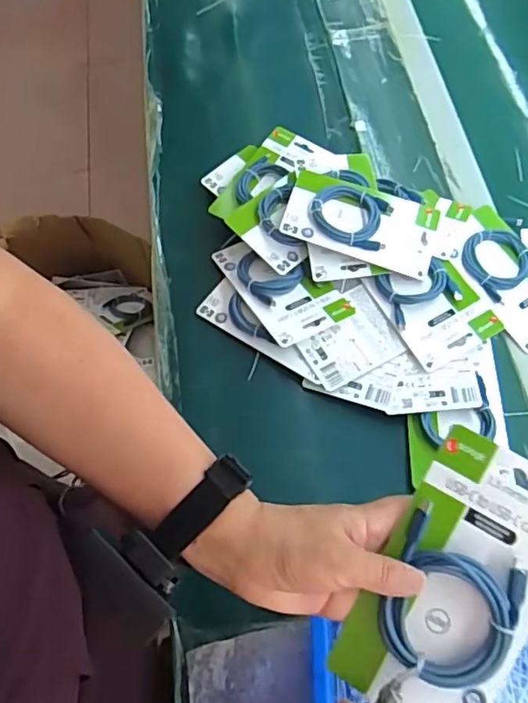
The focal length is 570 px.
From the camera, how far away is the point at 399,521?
37.0cm

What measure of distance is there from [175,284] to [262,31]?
1.612 ft

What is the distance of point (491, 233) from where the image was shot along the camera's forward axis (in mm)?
670

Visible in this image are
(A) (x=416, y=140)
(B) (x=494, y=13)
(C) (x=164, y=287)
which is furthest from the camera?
(B) (x=494, y=13)

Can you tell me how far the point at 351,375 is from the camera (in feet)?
2.03

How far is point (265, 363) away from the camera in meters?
0.65

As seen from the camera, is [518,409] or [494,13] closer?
[518,409]

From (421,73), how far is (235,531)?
2.602 feet

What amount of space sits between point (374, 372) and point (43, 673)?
0.43 metres

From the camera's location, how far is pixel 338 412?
0.62 m

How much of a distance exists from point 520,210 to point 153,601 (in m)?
0.65

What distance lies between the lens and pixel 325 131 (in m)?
0.79

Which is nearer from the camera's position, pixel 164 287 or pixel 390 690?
pixel 390 690

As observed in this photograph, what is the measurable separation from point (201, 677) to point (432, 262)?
19.13 inches

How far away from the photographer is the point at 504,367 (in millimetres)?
625

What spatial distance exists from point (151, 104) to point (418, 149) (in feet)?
1.29

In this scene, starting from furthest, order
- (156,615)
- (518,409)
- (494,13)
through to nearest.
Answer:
(494,13)
(518,409)
(156,615)

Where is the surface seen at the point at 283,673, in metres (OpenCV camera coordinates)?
(0.018, 0.285, 0.518)

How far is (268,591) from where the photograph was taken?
0.35m

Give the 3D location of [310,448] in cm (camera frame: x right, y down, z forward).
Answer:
(4.9, 10.1, 59.8)

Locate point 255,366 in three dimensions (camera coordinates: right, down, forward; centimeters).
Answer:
(-1.0, 1.7, 64.7)

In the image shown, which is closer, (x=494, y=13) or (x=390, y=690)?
(x=390, y=690)

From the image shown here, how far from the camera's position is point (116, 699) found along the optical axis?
40.8 cm
